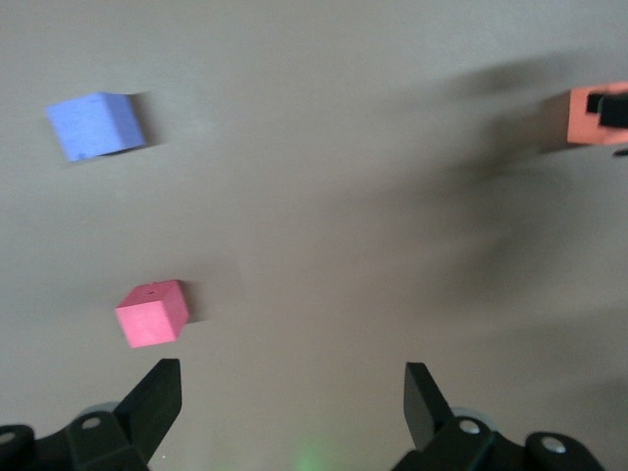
Please tell me the depth of point (x=19, y=19) as seen from the camera. [inches] Reply in plain English. From the viewpoint of this photo, point (x=19, y=19) is 16.2 inches away.
does the camera sit more than 30 inches from point (x=26, y=79) no
Find the distance between point (x=540, y=229) and the camera. [inches] Reply in plain English. From the lens, point (x=540, y=229) is about 19.9 inches away.
